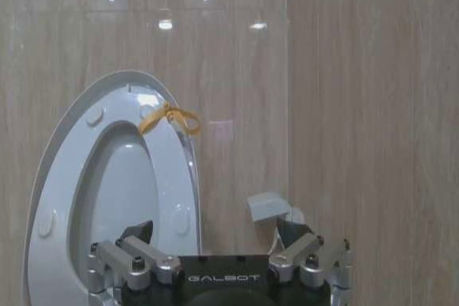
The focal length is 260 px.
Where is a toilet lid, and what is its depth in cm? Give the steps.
Pixel: (107, 178)
Edge pixels: (30, 204), (197, 198)
Apparent span = √((197 - 30)² + (204 - 198)²) = 167 px
Physical span ≈ 38.3 cm
Depth = focal length · physical span / apparent span = 260 · 38.3 / 167 = 59.6 cm
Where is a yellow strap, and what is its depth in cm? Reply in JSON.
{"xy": [167, 111], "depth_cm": 61.8}
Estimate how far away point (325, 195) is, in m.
0.611
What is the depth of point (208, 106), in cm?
89.2
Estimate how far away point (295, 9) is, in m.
0.820
